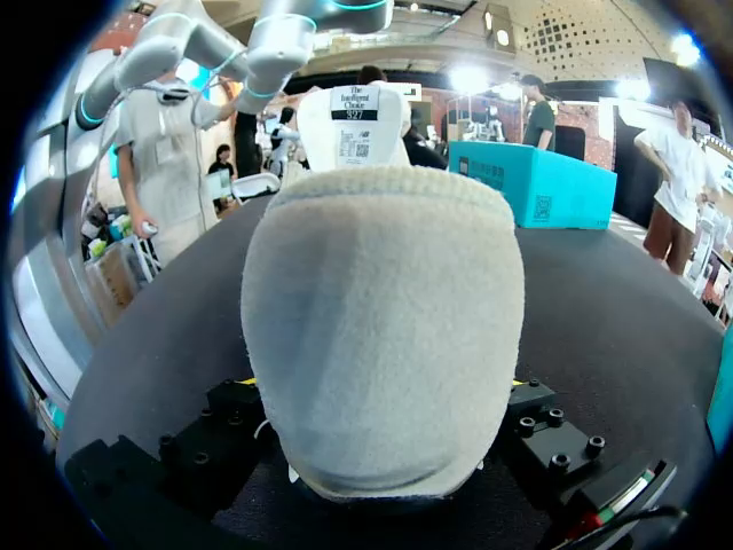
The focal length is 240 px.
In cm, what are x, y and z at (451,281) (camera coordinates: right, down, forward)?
(1.3, 0.0, 4.6)

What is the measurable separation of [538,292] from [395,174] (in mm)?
222

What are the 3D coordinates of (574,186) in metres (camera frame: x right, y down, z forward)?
(0.352, -0.176, 0.313)

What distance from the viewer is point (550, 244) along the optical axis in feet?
0.980

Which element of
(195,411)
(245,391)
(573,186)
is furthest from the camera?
(573,186)

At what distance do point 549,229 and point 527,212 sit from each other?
0.206ft

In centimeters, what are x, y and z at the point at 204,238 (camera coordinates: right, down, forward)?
(-38.7, -9.4, 41.5)

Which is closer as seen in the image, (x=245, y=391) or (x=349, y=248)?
(x=349, y=248)

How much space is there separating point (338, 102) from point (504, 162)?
355 millimetres

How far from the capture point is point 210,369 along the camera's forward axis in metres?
0.140

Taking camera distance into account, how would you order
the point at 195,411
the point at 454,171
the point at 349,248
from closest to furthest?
the point at 349,248 < the point at 195,411 < the point at 454,171

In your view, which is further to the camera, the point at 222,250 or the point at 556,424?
the point at 222,250

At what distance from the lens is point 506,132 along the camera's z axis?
3652mm

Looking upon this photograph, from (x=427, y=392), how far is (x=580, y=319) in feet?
0.684

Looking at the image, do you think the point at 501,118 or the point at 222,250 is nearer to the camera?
the point at 222,250

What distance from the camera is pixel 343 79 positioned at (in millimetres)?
4149

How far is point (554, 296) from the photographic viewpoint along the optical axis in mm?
197

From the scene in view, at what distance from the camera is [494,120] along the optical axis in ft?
11.136

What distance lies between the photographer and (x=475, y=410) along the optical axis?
0.049 m

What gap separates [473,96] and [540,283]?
5181 mm

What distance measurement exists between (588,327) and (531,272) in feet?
0.322

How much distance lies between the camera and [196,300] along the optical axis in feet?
0.714

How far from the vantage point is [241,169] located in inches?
78.79
